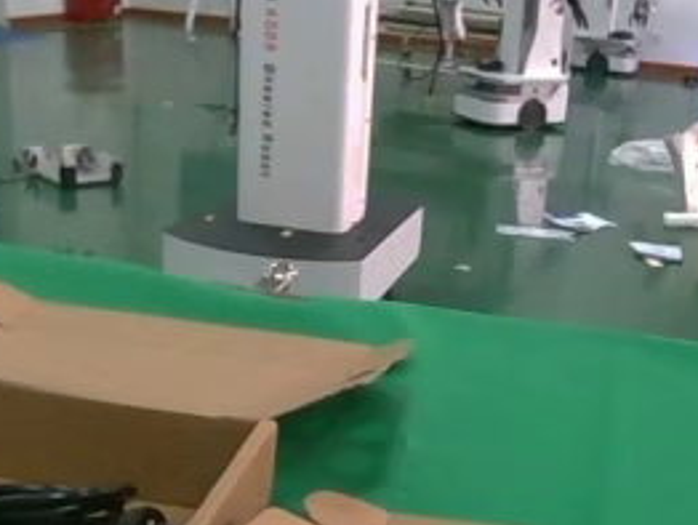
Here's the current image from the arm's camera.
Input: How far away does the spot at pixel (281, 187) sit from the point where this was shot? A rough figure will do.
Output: The depth is 268 centimetres.
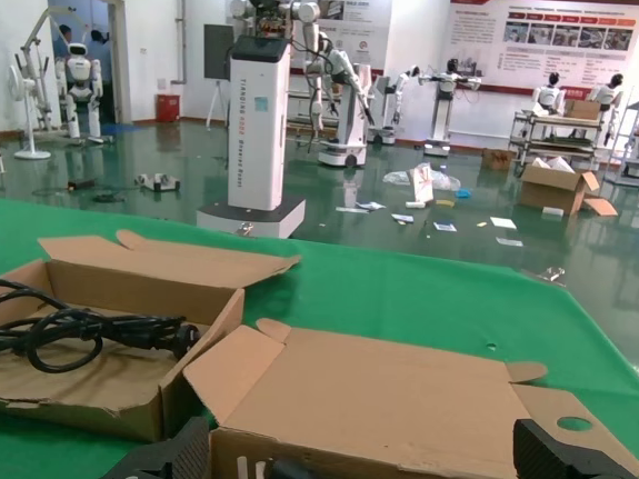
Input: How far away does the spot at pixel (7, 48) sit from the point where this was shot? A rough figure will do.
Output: The depth is 479 centimetres.
